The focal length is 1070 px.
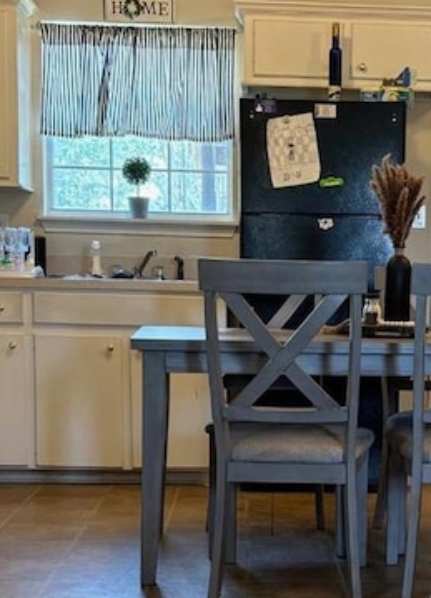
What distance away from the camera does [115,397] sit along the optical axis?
4839mm

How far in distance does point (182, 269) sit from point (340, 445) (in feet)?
7.73

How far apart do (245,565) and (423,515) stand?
102cm

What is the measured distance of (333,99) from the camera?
16.7ft

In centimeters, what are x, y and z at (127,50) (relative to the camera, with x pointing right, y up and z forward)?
(-41, 117, 543)

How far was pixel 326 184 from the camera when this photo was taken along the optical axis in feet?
16.3

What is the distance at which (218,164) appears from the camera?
18.1ft

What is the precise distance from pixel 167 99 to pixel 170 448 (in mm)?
1742

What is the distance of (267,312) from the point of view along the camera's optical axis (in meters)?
4.83

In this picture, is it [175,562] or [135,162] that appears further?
[135,162]

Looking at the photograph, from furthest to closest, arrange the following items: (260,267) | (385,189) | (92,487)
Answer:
(92,487), (385,189), (260,267)

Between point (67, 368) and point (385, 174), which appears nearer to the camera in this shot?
point (385, 174)

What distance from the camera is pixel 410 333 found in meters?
3.42

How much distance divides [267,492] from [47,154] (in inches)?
80.2

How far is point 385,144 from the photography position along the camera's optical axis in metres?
4.98

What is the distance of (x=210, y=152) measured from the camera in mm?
5536

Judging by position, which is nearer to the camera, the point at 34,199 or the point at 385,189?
the point at 385,189

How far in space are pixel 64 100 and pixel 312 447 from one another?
9.64 ft

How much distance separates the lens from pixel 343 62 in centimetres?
506

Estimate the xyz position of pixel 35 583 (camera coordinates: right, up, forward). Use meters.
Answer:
(-0.55, -0.87, 3.25)

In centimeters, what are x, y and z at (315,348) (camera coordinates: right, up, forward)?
(29, -15, 314)

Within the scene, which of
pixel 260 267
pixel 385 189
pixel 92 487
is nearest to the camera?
pixel 260 267

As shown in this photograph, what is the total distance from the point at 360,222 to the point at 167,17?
1.39m
